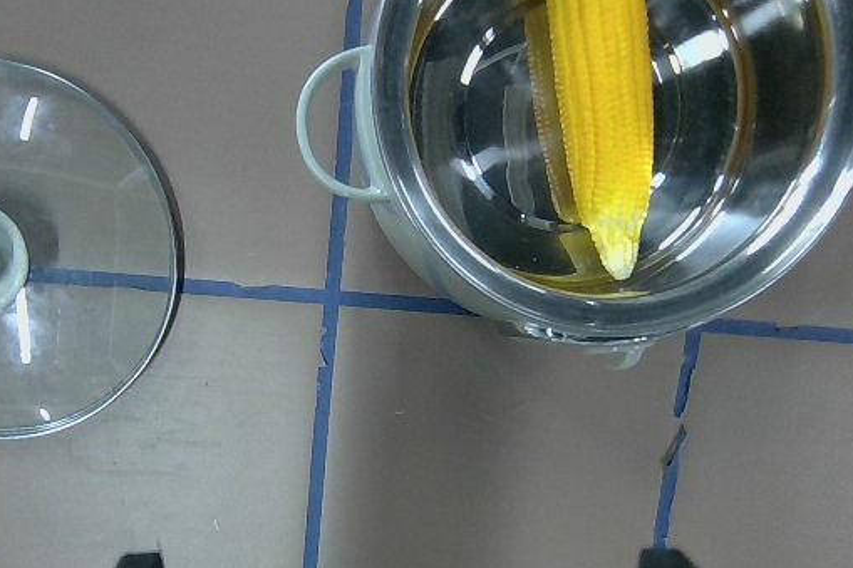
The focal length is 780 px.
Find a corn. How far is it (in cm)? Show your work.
Location: (602, 119)
Endpoints: (561, 133), (655, 125)
Apparent span = sqrt((655 - 561)^2 + (133 - 125)^2) = 94 px
Real span ≈ 4.6 cm
Distance from the camera = focal length * real span / apparent span = 780 * 4.6 / 94 = 38.2 cm
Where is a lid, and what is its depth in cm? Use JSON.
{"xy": [44, 300], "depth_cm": 50.9}
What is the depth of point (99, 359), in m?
0.516
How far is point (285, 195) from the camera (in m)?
0.498
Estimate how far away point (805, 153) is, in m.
0.381
